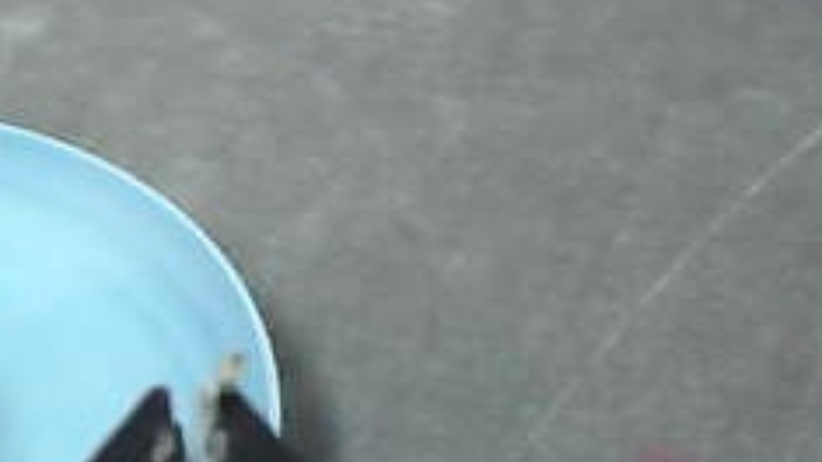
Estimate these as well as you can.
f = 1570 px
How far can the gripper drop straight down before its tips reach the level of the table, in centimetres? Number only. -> 12.1
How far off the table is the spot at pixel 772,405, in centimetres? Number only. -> 0.0
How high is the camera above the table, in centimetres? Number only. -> 21.6
